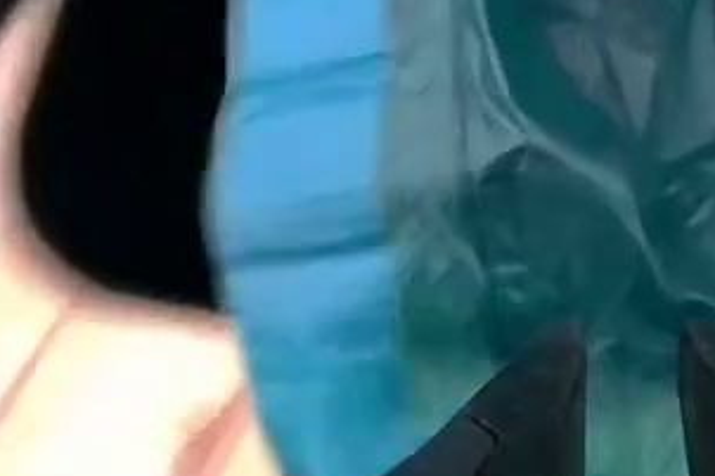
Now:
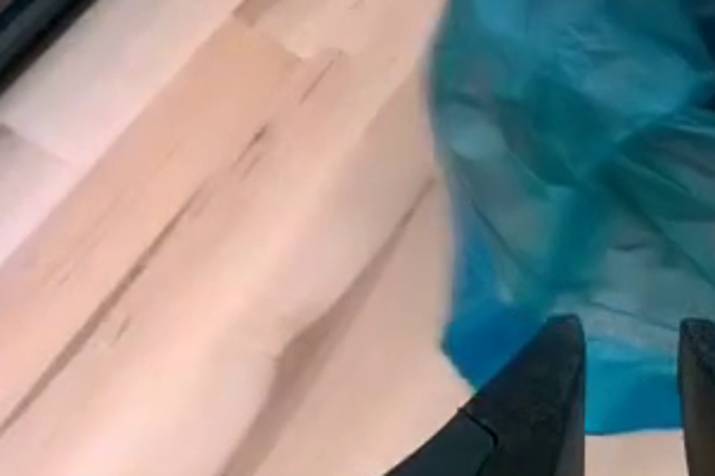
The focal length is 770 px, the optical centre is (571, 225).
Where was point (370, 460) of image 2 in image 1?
out of view
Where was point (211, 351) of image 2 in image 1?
[112, 459]
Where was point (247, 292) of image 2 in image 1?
[144, 391]
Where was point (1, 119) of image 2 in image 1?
out of view
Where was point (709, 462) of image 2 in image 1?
on the gripper
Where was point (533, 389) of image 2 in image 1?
on the gripper
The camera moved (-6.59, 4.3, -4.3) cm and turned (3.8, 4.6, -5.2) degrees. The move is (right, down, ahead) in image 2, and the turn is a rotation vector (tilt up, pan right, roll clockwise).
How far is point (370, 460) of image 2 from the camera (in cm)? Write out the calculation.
In image 1: out of view, so can't triangulate
Depth by eye ≈ 33.7 cm
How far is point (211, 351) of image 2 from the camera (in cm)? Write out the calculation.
In image 1: (112, 459)
Lens distortion: small
Corrected for the turn = (112, 459) rotated by (-3.8, -4.6, 5.2) degrees = (-11, 481)
Parallax in x = -11 − 211 = -222 px
Pixels from centre = -11 − 571 = -582 px
Depth = (focal length × move right − pixels from centre × move ahead) ÷ parallax = (770 × (-6.59) − (-582) × (-4.3)) ÷ (-222) = (-5074.3 − 2502.6) ÷ (-222) = -7576.9 ÷ (-222) = 34.1 cm
